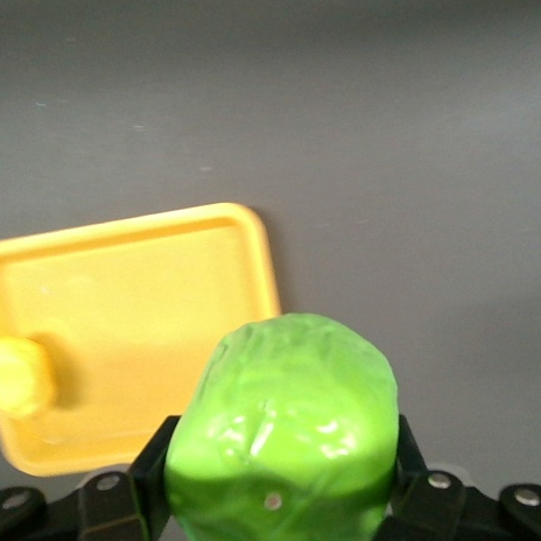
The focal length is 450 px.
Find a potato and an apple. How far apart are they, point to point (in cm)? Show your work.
Potato: at (15, 376), depth ≈ 45.6 cm
Apple: at (282, 437), depth ≈ 11.0 cm
Offset across the image ≈ 29.6 cm
Depth offset = 45.6 - 11.0 = 34.6 cm
Distance = sqrt(offset across the image^2 + depth offset^2) = sqrt(29.6^2 + 34.6^2) = 45.5 cm
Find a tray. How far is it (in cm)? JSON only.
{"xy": [141, 245], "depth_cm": 48.0}
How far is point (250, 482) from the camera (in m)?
0.110
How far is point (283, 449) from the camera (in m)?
0.109
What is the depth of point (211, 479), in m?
0.111
